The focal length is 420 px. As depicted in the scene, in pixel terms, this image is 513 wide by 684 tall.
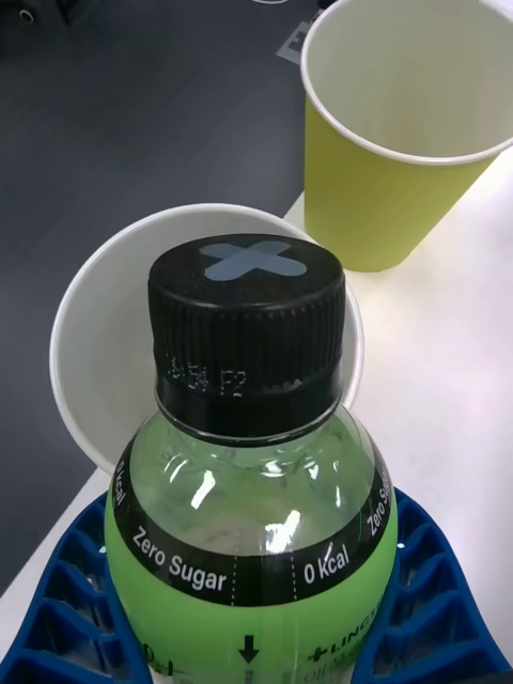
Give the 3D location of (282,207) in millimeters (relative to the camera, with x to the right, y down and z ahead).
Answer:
(97, -477, 1466)

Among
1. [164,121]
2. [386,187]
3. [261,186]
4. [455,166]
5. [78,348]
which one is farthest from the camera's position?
[164,121]

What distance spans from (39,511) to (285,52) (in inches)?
74.36

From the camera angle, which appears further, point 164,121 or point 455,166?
point 164,121

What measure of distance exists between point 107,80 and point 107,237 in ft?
2.43

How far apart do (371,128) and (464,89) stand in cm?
11.3

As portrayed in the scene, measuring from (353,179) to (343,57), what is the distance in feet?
0.48

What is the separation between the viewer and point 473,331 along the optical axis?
0.52m

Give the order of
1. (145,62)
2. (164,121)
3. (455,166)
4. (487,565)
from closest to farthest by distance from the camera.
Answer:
(455,166) < (487,565) < (164,121) < (145,62)

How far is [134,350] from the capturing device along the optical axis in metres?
0.40

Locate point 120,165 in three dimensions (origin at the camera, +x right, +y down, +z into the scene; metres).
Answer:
(-0.496, -0.661, 1.539)

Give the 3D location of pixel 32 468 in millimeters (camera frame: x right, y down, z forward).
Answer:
(-636, 356, 1192)

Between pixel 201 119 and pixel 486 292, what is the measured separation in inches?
55.66

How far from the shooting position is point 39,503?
115.9 centimetres

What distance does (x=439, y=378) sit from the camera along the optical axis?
50.4 cm

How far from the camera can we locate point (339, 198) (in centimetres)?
41.5

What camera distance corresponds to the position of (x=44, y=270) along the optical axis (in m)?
1.41

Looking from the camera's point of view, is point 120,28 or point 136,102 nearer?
point 136,102

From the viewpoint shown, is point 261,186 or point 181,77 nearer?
point 261,186

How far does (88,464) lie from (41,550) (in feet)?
2.64

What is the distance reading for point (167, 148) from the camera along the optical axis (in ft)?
5.11

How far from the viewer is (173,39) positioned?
1.75m

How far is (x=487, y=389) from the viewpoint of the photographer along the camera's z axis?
49.9 cm
